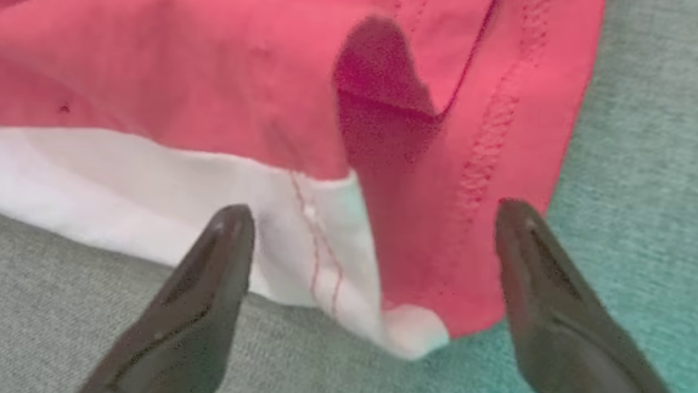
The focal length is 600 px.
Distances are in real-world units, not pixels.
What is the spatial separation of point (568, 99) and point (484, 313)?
0.144 feet

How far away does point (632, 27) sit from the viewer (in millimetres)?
117

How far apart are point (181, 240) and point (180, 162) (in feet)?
0.057

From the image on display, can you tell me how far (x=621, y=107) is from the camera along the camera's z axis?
0.375ft

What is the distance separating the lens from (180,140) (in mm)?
115

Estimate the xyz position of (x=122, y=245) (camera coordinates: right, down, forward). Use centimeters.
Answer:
(-5.2, 1.1, 13.9)

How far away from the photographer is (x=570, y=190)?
0.114 meters

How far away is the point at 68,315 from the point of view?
14.8cm

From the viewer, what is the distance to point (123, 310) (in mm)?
143

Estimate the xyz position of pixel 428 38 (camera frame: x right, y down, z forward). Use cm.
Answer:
(1.7, -3.4, 12.6)

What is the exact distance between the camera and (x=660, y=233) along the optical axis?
0.108 meters

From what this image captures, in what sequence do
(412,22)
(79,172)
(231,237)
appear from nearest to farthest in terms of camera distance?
(231,237)
(412,22)
(79,172)

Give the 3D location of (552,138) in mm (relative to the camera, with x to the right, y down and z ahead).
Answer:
(39, -11, 113)

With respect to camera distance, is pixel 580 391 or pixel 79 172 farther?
pixel 79 172

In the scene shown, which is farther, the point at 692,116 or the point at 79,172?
the point at 79,172

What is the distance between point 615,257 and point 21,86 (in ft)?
0.483

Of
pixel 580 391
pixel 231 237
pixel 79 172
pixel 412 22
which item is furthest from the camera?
pixel 79 172

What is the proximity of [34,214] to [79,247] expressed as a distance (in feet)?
0.043

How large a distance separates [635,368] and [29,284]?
5.56 inches

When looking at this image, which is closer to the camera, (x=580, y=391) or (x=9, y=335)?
(x=580, y=391)

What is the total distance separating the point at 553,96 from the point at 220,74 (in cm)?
6.3

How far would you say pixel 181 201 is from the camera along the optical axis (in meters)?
0.135

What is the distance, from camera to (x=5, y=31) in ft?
0.416
